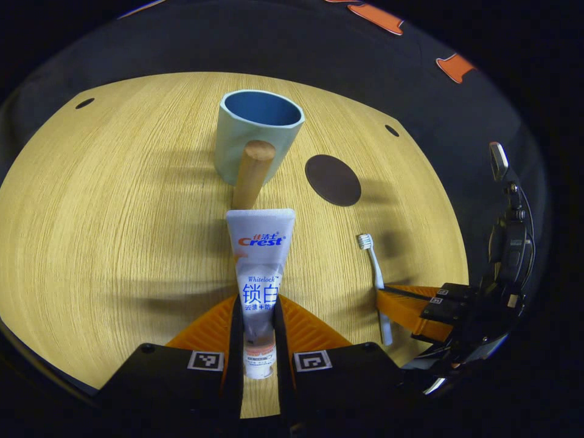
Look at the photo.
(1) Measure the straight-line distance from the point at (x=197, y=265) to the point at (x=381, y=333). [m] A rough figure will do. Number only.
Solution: 0.25
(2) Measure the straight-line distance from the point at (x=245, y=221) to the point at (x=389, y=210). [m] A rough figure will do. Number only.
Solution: 0.26
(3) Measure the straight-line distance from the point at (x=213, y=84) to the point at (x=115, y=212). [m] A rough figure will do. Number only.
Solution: 0.40
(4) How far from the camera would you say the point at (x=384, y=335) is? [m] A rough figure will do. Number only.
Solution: 0.19
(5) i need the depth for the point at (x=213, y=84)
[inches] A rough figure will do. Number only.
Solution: 13
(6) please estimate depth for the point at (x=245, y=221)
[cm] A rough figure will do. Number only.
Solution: 12
